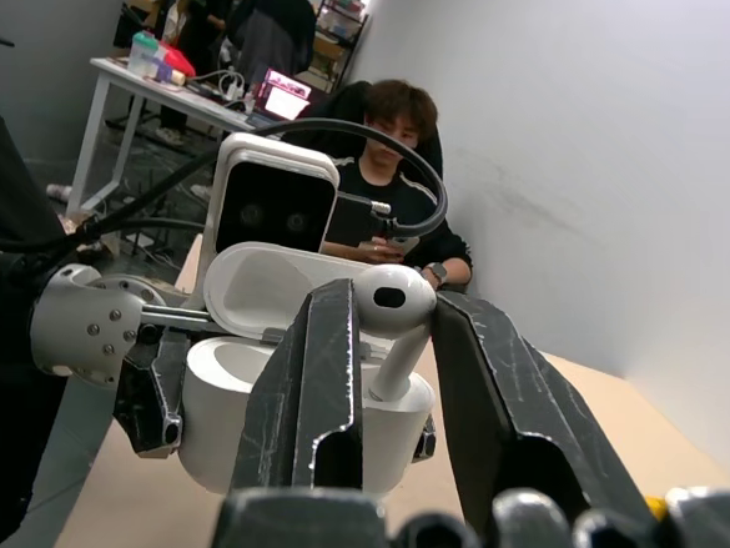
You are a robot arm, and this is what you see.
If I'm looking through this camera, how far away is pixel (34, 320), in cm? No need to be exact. 24 cm
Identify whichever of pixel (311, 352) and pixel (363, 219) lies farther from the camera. Pixel (363, 219)
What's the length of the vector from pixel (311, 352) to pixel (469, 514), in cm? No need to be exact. 3 cm
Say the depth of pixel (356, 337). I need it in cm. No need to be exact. 8 cm
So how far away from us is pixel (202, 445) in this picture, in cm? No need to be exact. 12 cm
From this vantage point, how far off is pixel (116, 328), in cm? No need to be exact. 23 cm
